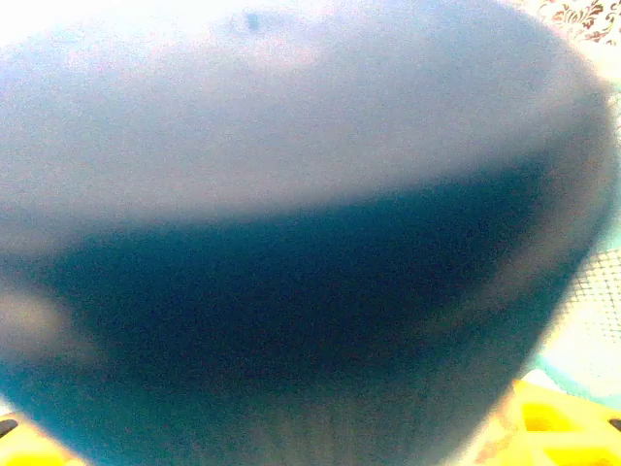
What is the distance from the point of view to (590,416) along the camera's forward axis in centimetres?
6.4

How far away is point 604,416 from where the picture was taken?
0.210 ft
